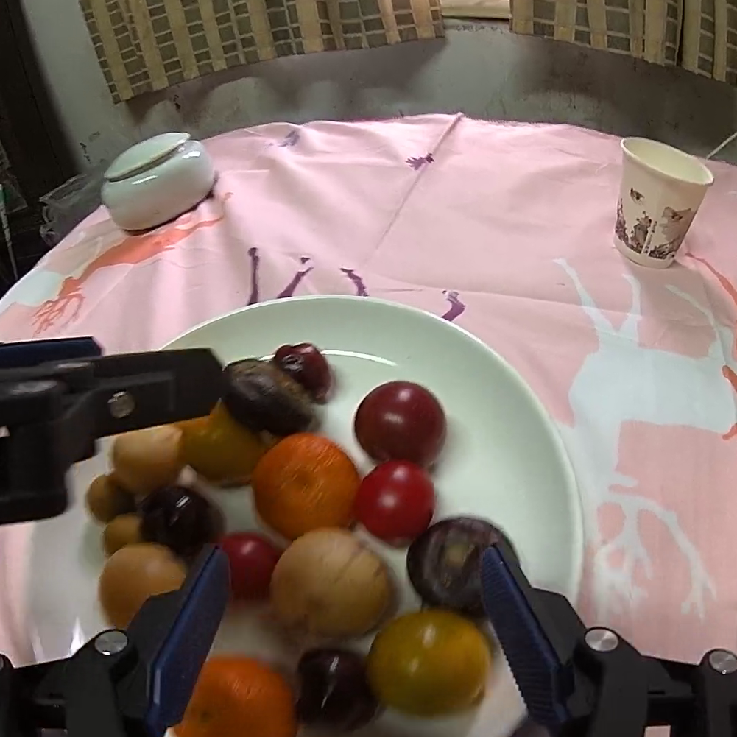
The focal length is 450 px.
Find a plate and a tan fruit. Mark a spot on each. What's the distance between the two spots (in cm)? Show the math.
Plate: at (531, 425), depth ≈ 18.0 cm
Tan fruit: at (328, 580), depth ≈ 14.5 cm
Difference across the image ≈ 9.7 cm
Depth difference = 18.0 - 14.5 = 3.5 cm
Straight-line distance = sqrt(difference across the image^2 + depth difference^2) = sqrt(9.7^2 + 3.5^2) = 10.3 cm
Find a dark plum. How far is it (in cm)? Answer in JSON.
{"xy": [451, 562], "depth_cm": 15.5}
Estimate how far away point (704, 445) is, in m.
0.18
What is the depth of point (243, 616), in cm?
17.8
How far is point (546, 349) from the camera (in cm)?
23.9
